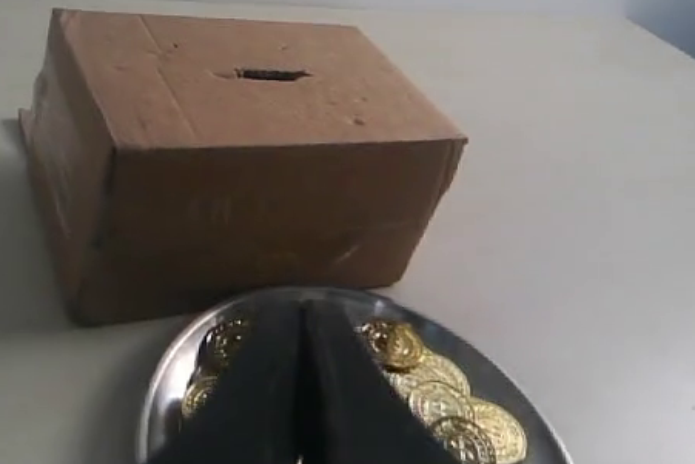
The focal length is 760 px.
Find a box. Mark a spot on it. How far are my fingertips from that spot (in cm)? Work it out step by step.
Where the fingertips would meet: pixel (311, 356), depth ~ 12.0 cm
Box: pixel (216, 158), depth ~ 33.3 cm
Forward = object depth - fingertip depth = 33.3 - 12.0 = 21.3 cm
Right of the fingertips ~ -3.9 cm
Down from the fingertips ~ -3.0 cm
Straight-line distance = sqrt(forward**2 + right**2 + down**2) = sqrt(21.3**2 + (-3.9)**2 + (-3.0)**2) = 21.9 cm
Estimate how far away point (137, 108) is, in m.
0.338
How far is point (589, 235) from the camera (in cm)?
55.3
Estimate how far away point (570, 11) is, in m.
0.971
